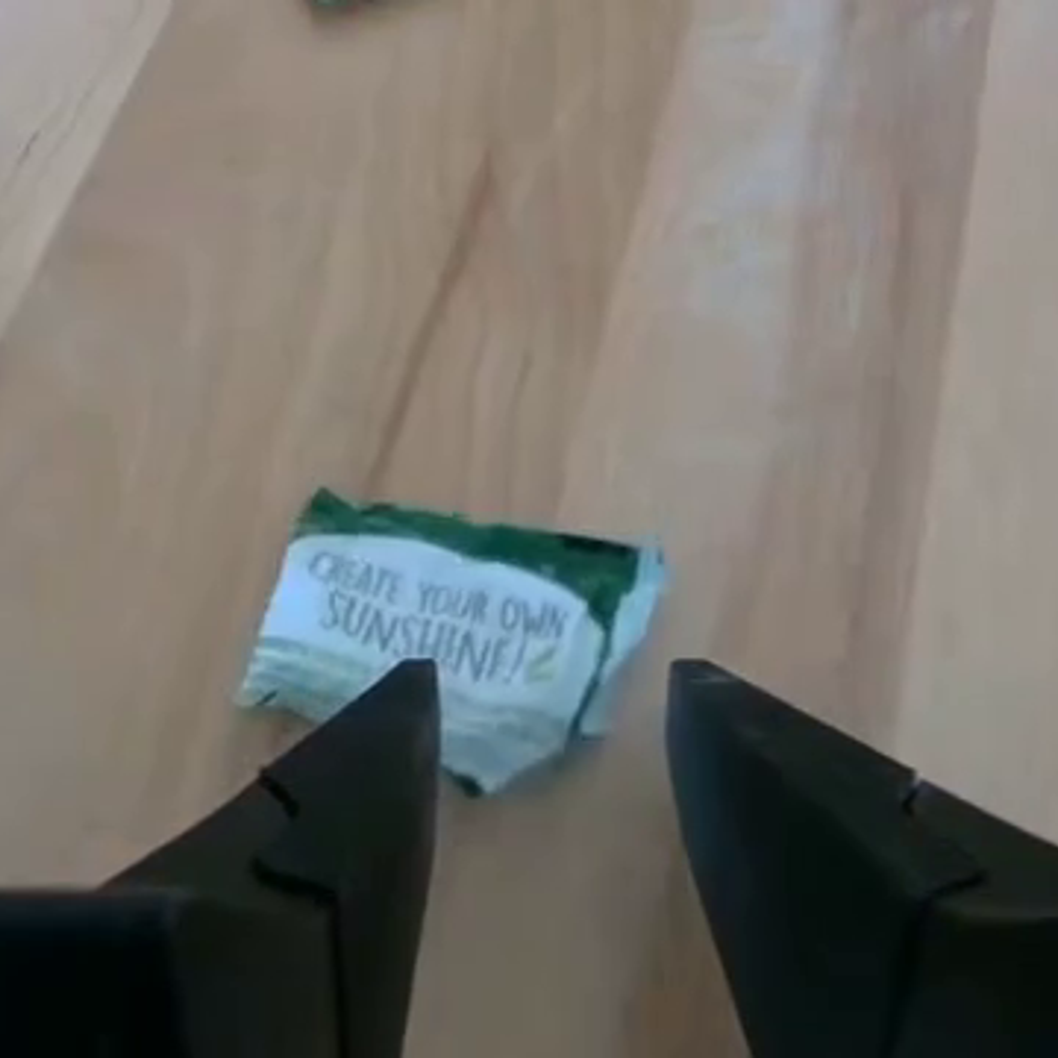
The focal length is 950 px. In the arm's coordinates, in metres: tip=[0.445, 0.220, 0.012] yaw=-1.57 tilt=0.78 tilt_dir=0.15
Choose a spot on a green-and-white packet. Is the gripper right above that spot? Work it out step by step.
Green-and-white packet: at (445, 624)
Spot straight below the gripper: (555, 715)
Gap right in the picture ≈ -0.014 m
Gap up in the picture ≈ 0.013 m
Picture right, in the arm's axes = (cos(yaw), sin(yaw)) = (cos(-1.57), sin(-1.57)) = (0.001, -1.000)
Picture up, in the arm's axes = (-sin(yaw), cos(yaw)) = (1.000, 0.001)
Move = gap right · picture right + gap up · picture up = -0.014 · (0.001, -1.000) + 0.013 · (1.000, 0.001) = (0.013, 0.014) m
Target = tip + move = (0.445, 0.220) + (0.013, 0.014) = (0.458, 0.234) m
Distance to move = √(0.013² + 0.014²) = 0.019 m
Lined up (within 0.02 m)? 0.019 < 0.02, so yes
